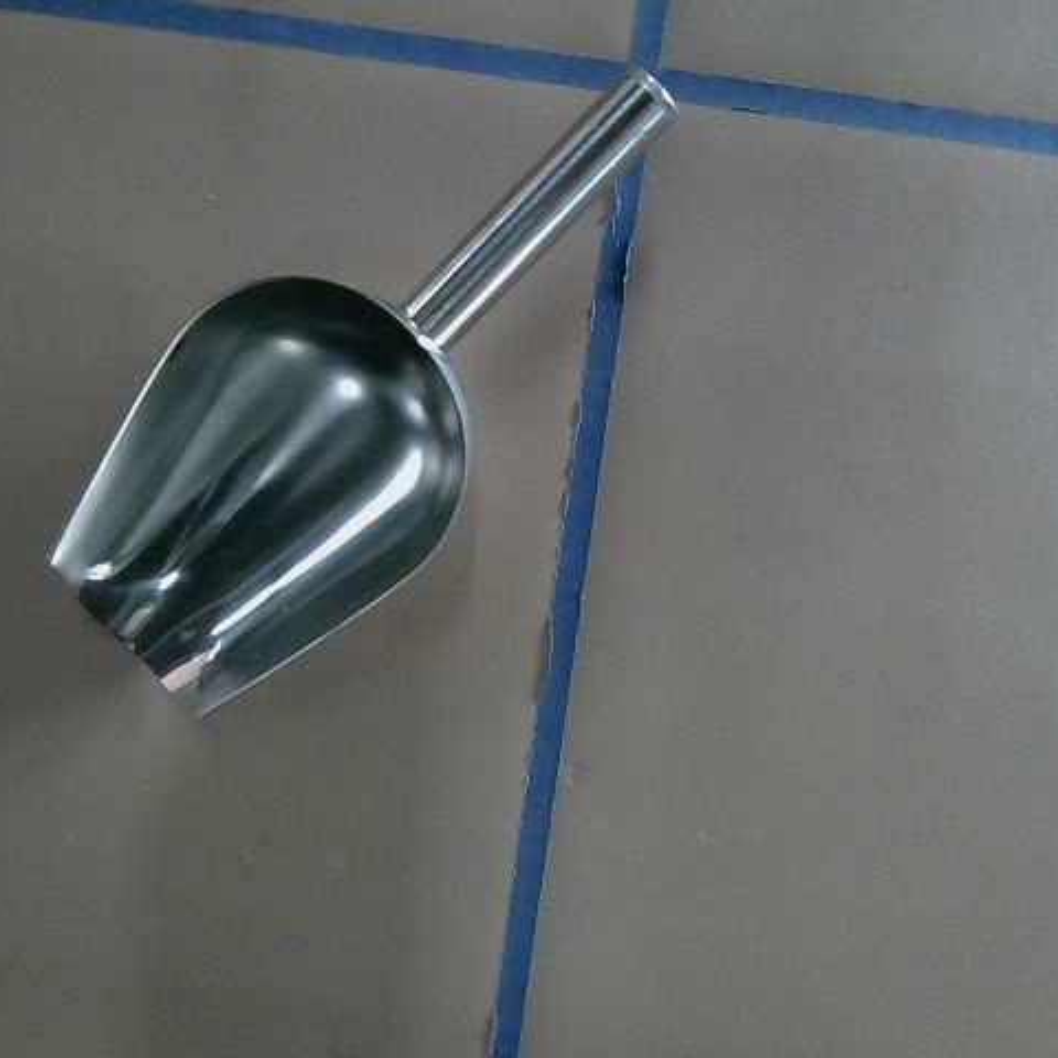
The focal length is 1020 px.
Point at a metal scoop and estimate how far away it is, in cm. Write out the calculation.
Pixel: (274, 510)
Edges: (113, 634), (662, 86)
Size in pixels = sqrt((662 - 113)^2 + (634 - 86)^2) = 776 px
Actual size: about 23.7 cm
Distance = focal length * actual size / size in pixels = 1020 * 23.7 / 776 = 31.2 cm
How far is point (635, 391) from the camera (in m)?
0.336
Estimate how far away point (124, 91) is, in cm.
33.2
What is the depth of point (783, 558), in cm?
33.8
